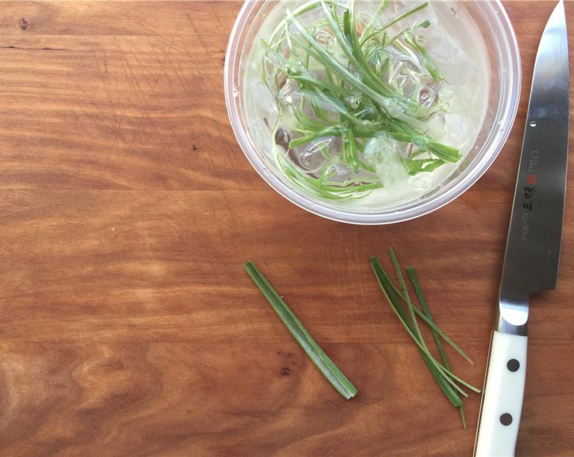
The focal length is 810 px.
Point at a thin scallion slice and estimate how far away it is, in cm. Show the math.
Location: (416, 333)
Endpoints: (374, 257), (465, 427)
Apparent size = sqrt((465 - 374)**2 + (427 - 257)**2) = 193 px
Physical size ~ 8.1 cm
Distance from the camera = focal length * physical size / apparent size = 810 * 8.1 / 193 = 34.0 cm
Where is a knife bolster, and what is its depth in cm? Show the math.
Location: (512, 316)
Endpoints: (511, 334), (513, 299)
Apparent size = sqrt((513 - 511)**2 + (334 - 299)**2) = 35 px
Physical size ~ 1.4 cm
Distance from the camera = focal length * physical size / apparent size = 810 * 1.4 / 35 = 32.4 cm
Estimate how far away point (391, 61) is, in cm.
30.9
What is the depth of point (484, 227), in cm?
34.0
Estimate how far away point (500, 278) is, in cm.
34.0
